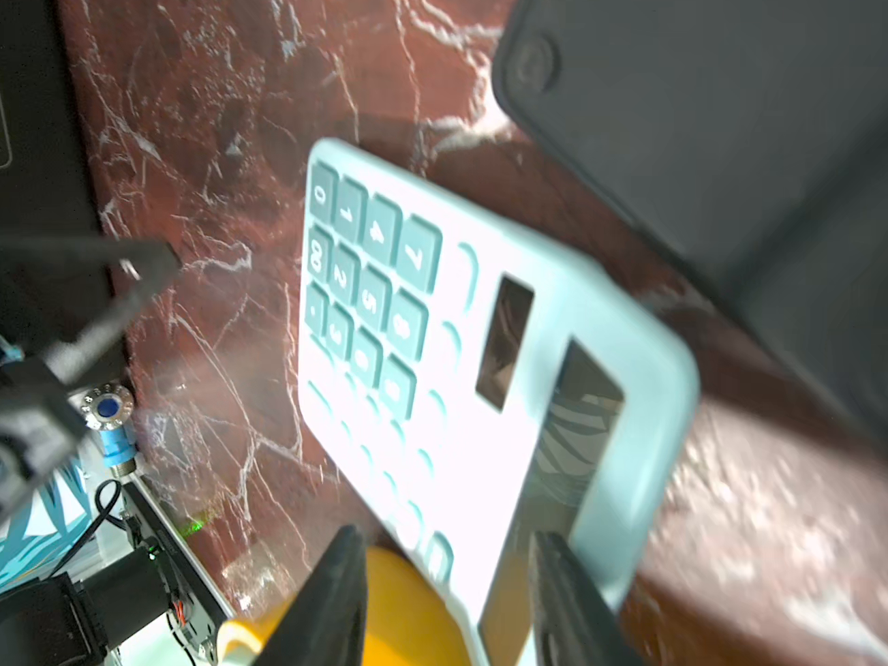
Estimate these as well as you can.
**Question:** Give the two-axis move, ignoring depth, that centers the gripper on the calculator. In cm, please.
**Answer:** 1.3 centimeters right, 1.5 centimeters up

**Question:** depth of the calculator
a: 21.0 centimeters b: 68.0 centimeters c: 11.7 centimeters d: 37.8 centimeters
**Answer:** c

